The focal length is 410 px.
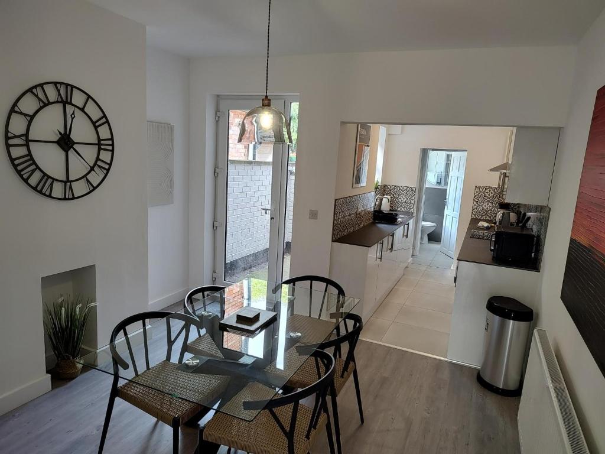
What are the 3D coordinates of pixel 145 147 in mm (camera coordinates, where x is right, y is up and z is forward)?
(-1345, 682, 3488)

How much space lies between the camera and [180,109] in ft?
14.4

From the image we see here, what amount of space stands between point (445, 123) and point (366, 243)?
133 cm

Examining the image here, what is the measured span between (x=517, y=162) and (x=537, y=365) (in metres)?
1.95

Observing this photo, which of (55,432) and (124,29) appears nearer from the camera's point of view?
(55,432)

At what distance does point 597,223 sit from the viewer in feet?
5.84

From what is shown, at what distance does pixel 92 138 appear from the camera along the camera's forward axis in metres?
3.02

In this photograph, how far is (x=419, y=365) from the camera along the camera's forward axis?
142 inches

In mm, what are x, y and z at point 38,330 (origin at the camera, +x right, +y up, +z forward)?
(-1821, -714, 2801)

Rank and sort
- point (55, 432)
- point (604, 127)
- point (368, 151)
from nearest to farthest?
point (604, 127)
point (55, 432)
point (368, 151)

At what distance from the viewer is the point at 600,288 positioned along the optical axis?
162 centimetres

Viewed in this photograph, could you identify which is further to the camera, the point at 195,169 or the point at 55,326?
the point at 195,169

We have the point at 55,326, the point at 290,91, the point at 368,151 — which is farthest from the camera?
the point at 368,151

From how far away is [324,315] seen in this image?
9.15 feet

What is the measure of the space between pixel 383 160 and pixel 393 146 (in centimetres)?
31

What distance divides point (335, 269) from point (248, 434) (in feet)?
7.85

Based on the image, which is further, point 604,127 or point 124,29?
point 124,29

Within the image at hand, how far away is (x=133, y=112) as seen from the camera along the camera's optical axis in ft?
10.9

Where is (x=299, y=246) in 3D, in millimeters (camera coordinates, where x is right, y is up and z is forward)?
(-27, -198, 4184)

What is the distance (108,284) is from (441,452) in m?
2.73

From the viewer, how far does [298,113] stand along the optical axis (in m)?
4.01

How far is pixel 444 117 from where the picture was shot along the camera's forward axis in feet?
11.3

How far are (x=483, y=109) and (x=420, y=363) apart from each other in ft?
7.36
